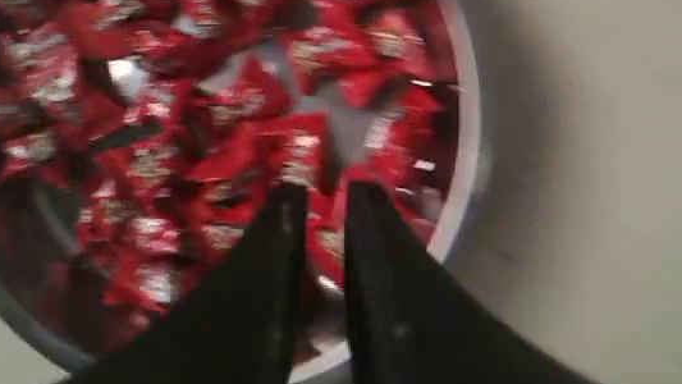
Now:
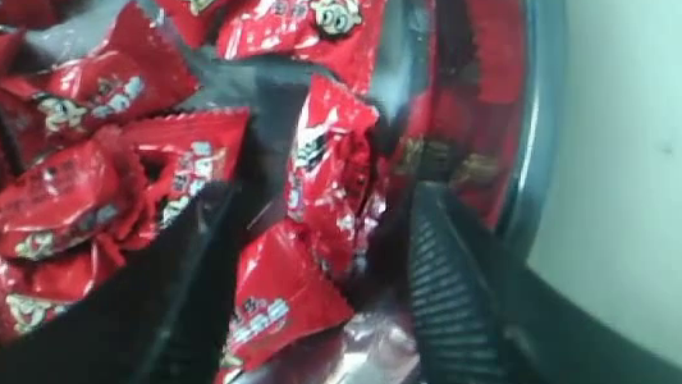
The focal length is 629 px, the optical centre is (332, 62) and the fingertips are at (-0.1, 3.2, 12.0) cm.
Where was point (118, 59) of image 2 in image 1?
[248, 86]
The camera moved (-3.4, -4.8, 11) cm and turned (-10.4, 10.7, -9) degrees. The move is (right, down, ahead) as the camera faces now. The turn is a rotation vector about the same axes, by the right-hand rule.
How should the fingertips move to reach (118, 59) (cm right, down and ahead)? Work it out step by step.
In image 1: (248, 86)
Lens distortion: small
Without the rotation = (248, 86) rotated by (10.4, -10.7, 9) degrees = (129, -54)
Disparity in y = -54 - 59 = -113 px
Pixels from centre = -54 - 62 = -116 px
Depth = (focal length * move down - pixels from centre * move ahead) / disparity = (629 * (-4.8) - (-116) * 11) / (-113) = (-3019.2 - (-1276)) / (-113) = -1743.2 / (-113) = 15.4 cm
Right of the camera = (x - centre x) * depth / focal length = (118 - 332) * 15.4 / 629 = -5.2 cm
Down from the camera = (y - centre y) * depth / focal length = (59 - 62) * 15.4 / 629 = -0.1 cm
Offset = (right, down, depth) - fingertips = (-5.2, -0.1, 15.4) - (-0.1, 3.2, 12.0) = (-5.1, -3.3, 3.4) cm
Between the fingers? no
